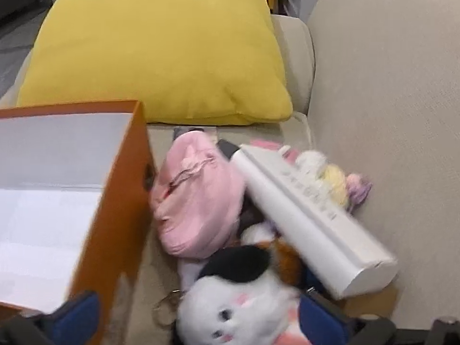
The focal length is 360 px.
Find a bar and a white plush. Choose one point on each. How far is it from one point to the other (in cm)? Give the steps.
Bar: pixel (313, 218), depth: about 23.4 cm
White plush: pixel (236, 319), depth: about 22.9 cm
Gap in the image plane: about 8.5 cm
Depth gap = 23.4 - 22.9 = 0.5 cm
Straight-line distance = sqrt(gap in the image plane^2 + depth gap^2) = sqrt(8.5^2 + 0.5^2) = 8.5 cm
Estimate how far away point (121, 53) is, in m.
0.467
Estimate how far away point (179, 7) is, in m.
0.479
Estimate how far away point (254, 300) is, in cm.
23.2
